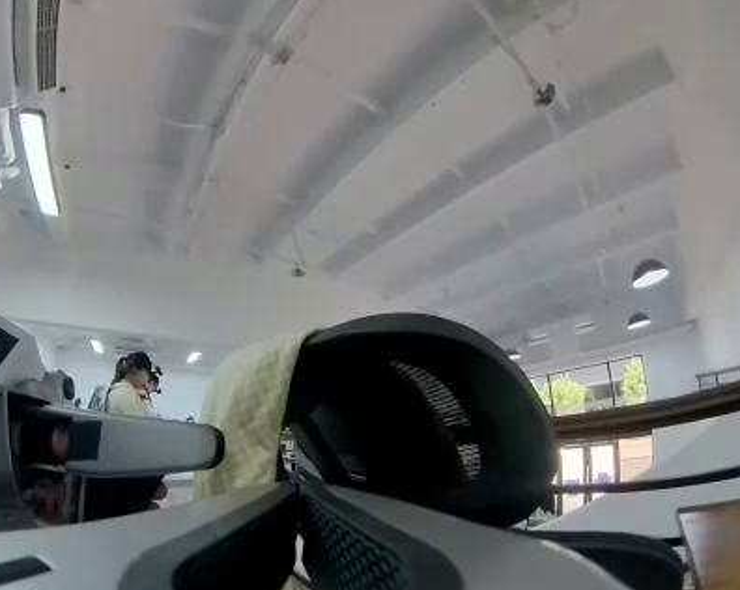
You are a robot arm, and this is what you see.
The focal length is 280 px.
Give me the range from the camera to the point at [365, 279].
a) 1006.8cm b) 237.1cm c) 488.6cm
c

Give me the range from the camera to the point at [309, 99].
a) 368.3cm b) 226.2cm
b

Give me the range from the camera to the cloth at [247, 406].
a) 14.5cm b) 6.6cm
a

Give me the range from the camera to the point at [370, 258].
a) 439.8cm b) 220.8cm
a

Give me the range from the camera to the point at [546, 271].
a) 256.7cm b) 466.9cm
b

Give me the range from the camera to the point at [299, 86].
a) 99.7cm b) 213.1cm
b

